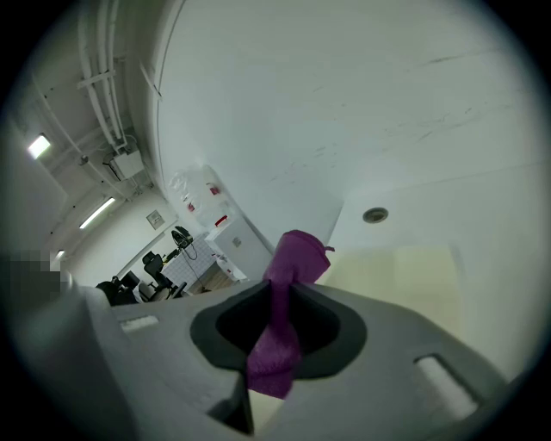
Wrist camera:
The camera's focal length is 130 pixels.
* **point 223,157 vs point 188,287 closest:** point 223,157
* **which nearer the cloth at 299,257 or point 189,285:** the cloth at 299,257
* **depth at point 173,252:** 224 centimeters
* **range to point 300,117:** 36 centimeters
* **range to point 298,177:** 51 centimeters
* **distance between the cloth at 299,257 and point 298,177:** 45 centimeters
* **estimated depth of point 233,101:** 43 centimeters
